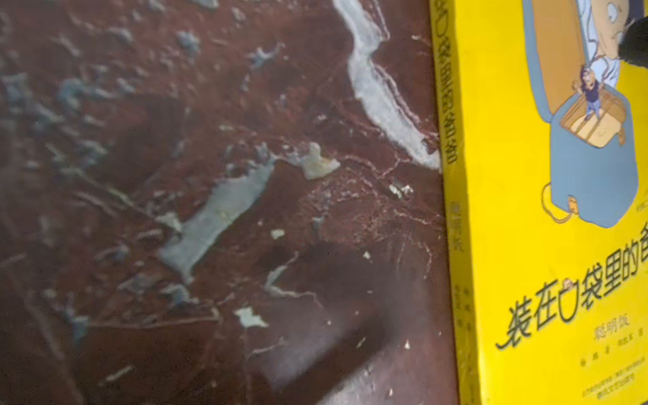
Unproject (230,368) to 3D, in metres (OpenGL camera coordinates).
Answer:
(-0.023, -0.040, -0.099)

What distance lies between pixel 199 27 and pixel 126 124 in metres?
0.027

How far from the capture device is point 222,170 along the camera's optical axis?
98 mm

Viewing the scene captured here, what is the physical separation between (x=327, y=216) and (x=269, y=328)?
3.2 cm

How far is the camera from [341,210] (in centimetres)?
10.9

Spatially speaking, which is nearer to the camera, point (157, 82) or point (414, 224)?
point (157, 82)

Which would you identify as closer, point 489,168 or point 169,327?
point 169,327

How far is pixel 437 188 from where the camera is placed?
0.402ft

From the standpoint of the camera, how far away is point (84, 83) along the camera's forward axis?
0.089m

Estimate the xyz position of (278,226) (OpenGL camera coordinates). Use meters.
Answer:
(-0.011, -0.006, -0.103)

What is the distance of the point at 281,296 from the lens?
0.338 ft

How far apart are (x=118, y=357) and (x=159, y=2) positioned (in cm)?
7.5

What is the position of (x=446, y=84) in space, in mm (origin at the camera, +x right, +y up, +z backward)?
(40, 36, -116)

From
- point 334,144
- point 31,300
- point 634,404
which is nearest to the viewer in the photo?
point 31,300

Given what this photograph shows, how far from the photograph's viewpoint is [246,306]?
100 mm

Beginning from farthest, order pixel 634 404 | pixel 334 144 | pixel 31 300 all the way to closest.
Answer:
pixel 634 404 → pixel 334 144 → pixel 31 300

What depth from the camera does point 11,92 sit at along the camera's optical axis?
0.280 feet

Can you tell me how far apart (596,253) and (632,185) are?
37mm

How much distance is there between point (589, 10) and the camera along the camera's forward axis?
13.1cm

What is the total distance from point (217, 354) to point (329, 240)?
39 mm

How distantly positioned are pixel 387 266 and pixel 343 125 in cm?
4.3

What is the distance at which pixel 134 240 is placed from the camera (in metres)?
0.092
